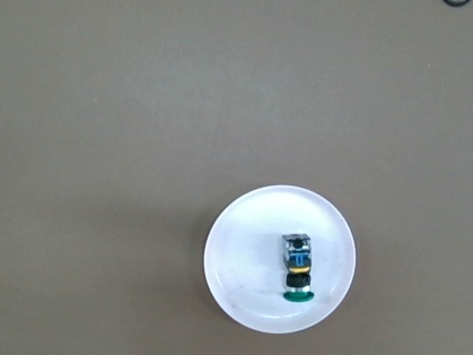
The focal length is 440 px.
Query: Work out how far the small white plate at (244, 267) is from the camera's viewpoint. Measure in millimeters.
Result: 552 mm.
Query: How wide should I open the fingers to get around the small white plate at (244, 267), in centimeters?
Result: 18.8 cm.
